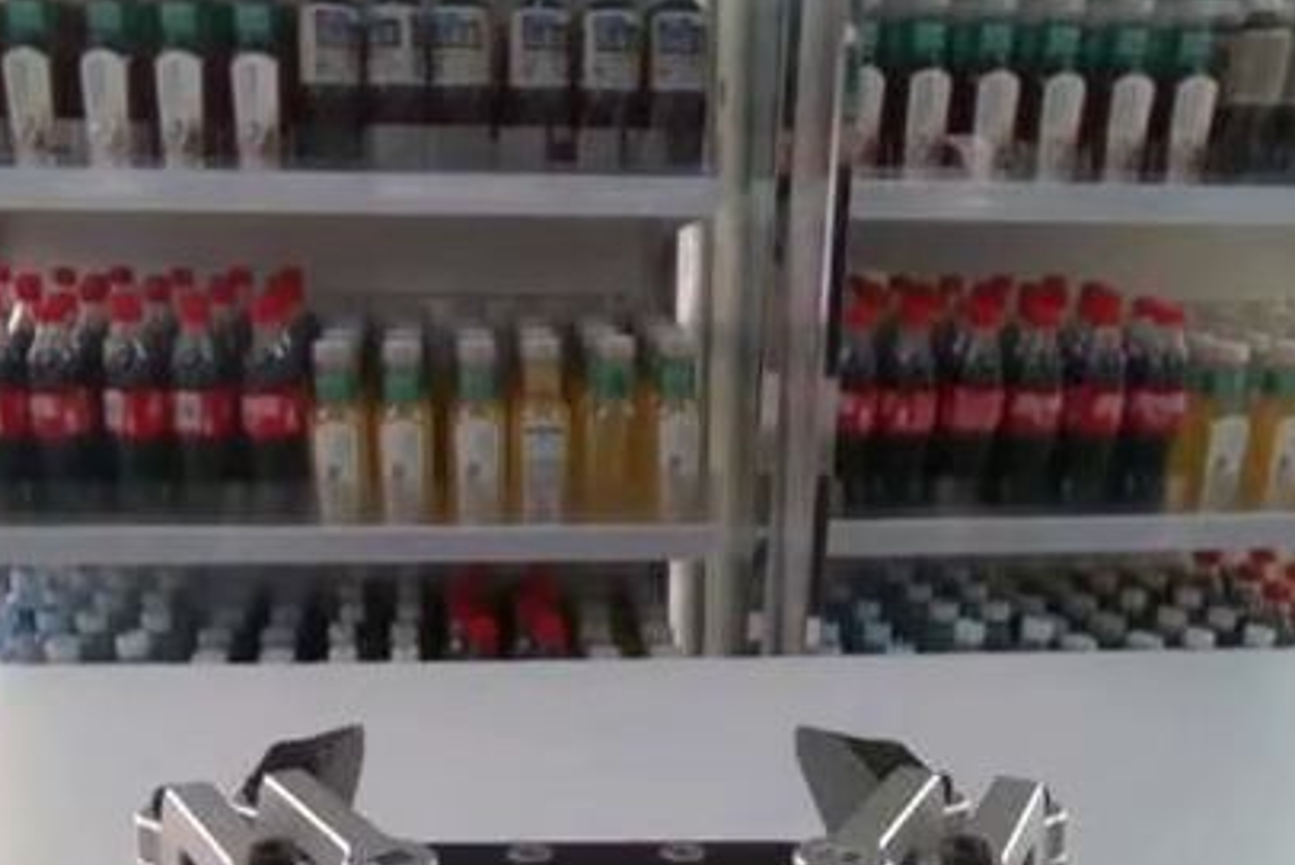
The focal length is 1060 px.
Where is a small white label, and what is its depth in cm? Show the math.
Location: (183, 103)
Edge pixels: (177, 51), (184, 166)
Size in the image = √((184 − 177)² + (166 − 51)²) = 115 px
Real size ≈ 10.8 cm
Depth = focal length × real size / size in the image = 1060 × 10.8 / 115 = 99.5 cm
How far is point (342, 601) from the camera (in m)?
1.307
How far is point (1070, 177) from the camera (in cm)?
112.5
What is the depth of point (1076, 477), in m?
1.167
